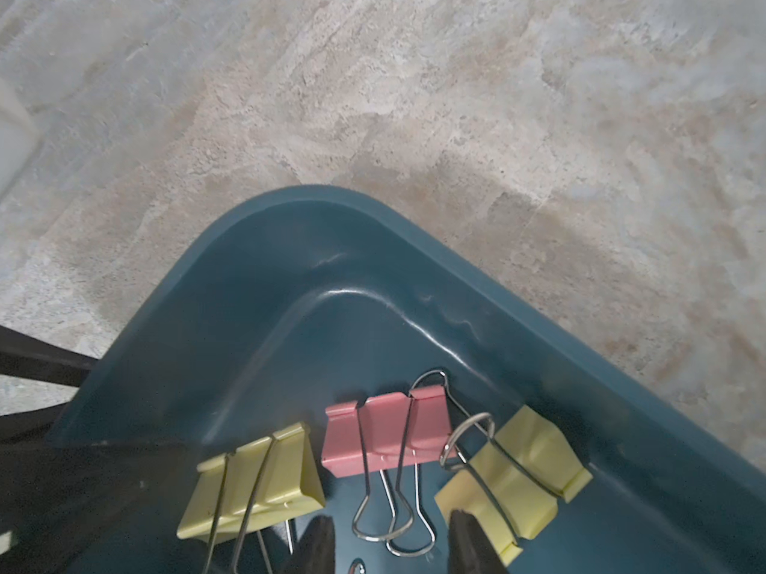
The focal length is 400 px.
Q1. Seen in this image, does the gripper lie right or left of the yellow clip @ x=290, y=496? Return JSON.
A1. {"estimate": "right"}

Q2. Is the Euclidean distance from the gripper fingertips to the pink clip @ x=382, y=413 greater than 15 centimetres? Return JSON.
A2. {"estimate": false}

